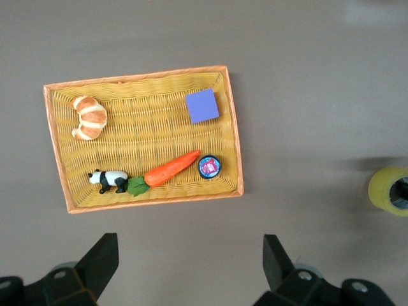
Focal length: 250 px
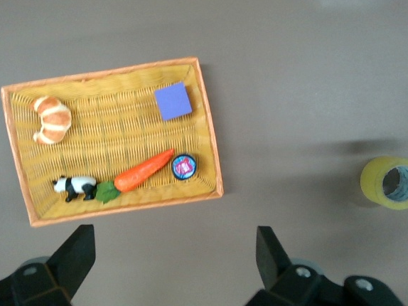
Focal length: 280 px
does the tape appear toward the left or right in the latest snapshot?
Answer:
Right.
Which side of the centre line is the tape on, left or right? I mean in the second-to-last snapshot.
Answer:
Right.
